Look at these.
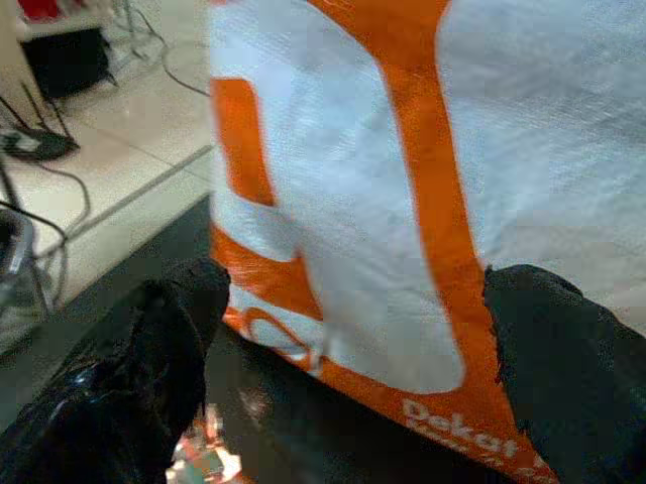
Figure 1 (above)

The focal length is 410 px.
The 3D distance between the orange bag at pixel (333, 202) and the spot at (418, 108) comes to 5.3 cm.
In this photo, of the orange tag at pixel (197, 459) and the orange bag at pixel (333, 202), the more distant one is the orange tag.
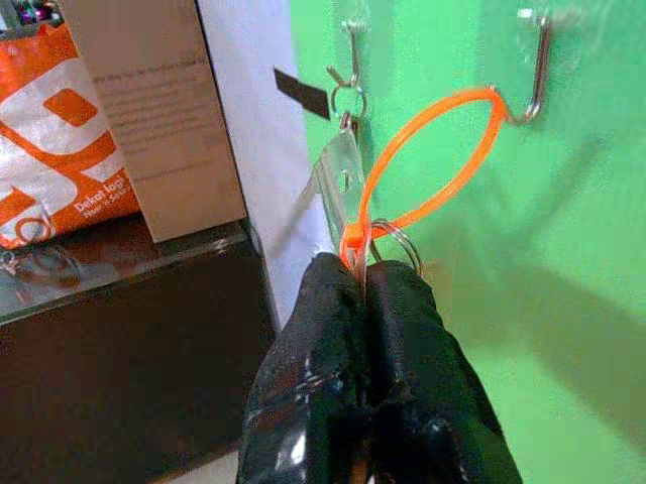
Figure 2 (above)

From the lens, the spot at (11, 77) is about 60.1 cm away.
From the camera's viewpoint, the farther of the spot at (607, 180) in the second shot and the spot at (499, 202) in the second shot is the spot at (499, 202) in the second shot.
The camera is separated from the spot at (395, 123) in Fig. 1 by 13.9 cm.
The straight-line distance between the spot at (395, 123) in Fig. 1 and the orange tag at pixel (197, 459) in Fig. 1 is 20.9 cm.
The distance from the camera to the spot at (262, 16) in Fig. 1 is 16.2 cm.
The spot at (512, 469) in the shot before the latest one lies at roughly 19.6 cm from the camera.
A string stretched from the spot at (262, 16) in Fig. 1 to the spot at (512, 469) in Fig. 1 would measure 23.5 cm.
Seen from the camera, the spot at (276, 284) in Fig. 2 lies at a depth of 67.1 cm.
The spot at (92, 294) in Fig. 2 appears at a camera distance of 59.9 cm.
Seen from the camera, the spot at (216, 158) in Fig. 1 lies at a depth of 22.7 cm.
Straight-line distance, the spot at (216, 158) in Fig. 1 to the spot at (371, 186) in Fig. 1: 11.0 cm.
